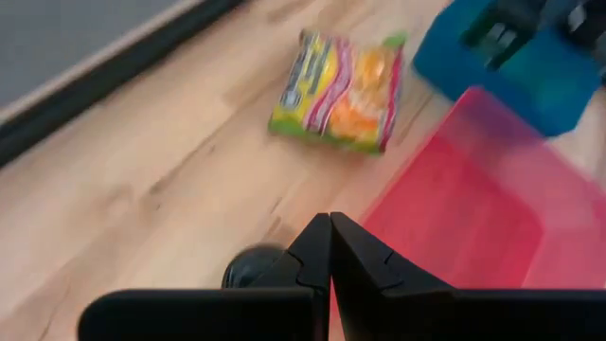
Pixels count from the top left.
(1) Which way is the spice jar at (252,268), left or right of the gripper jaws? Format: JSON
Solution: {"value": "left"}
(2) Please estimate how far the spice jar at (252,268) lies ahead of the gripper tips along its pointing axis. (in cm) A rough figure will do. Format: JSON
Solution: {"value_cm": 4}
